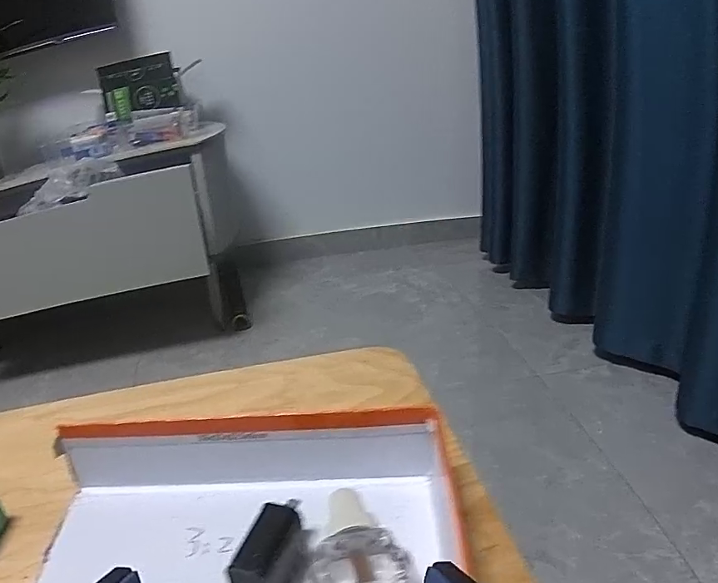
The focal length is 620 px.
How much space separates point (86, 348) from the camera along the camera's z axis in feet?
4.506

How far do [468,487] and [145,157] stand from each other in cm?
105.6

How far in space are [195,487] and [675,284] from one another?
1.028m

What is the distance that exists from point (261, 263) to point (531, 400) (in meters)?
0.929

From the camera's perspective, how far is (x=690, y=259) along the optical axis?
3.380 ft

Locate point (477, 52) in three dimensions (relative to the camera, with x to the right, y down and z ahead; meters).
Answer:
(0.337, -0.681, 1.640)

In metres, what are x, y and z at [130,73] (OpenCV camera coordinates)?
(-0.523, -0.552, 1.372)

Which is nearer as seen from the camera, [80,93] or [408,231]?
[80,93]

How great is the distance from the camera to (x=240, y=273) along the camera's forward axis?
1711 millimetres

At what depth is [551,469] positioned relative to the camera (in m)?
0.920

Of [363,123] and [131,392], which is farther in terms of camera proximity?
[363,123]

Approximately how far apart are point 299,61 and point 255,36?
0.133 metres

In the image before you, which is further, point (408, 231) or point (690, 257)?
point (408, 231)

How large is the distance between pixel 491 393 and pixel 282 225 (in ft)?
2.794

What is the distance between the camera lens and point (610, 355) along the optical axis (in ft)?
4.051

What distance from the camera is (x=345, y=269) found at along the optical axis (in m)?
1.699

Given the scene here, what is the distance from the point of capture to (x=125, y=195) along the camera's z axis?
43.91 inches

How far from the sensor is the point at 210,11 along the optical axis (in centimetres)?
145.0

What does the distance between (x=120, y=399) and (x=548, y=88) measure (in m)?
1.215

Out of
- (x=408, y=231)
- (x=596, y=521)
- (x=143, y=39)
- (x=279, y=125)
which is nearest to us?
(x=596, y=521)

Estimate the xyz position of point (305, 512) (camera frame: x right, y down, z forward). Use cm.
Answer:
(-2.8, 11.9, 32.1)

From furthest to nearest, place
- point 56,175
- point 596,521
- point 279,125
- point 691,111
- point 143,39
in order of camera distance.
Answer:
point 279,125 > point 143,39 > point 56,175 > point 691,111 > point 596,521

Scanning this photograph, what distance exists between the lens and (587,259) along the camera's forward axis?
4.282 ft
